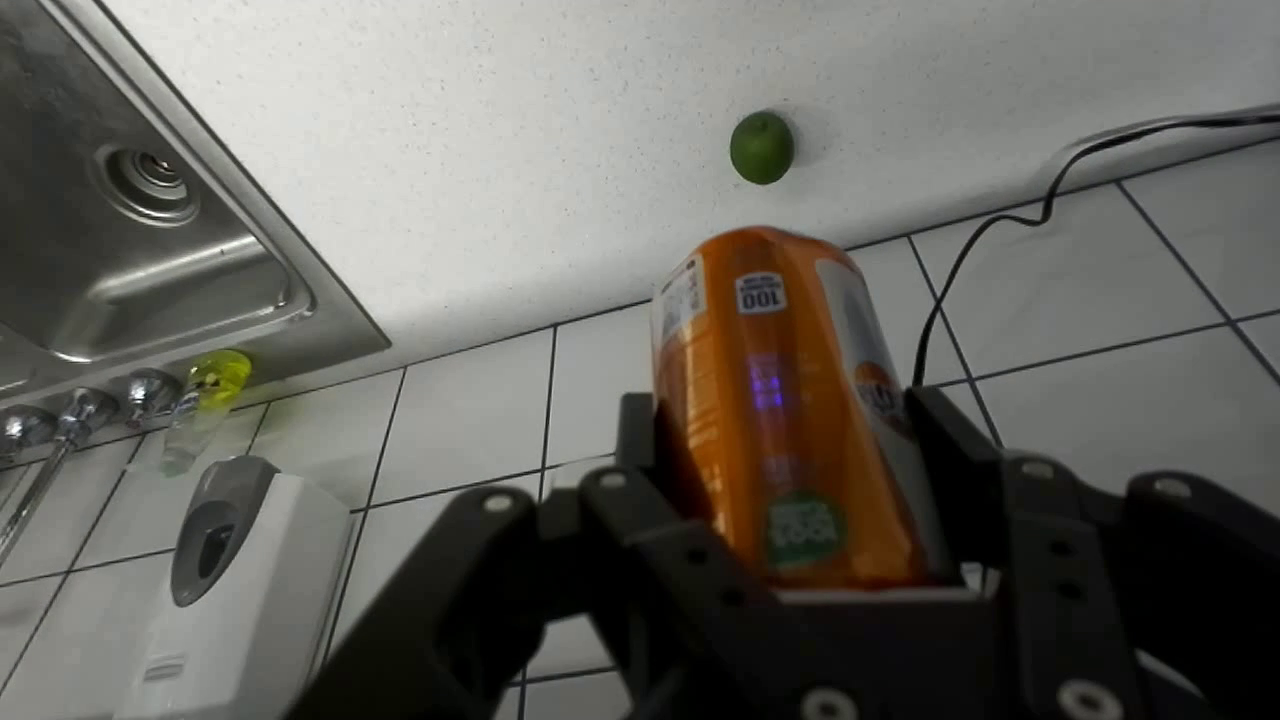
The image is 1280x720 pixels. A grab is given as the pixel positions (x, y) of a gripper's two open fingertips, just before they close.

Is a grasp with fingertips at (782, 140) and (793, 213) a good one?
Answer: No

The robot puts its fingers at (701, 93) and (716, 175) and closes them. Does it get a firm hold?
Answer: No

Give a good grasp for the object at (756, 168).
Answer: [[720, 156], [802, 131]]

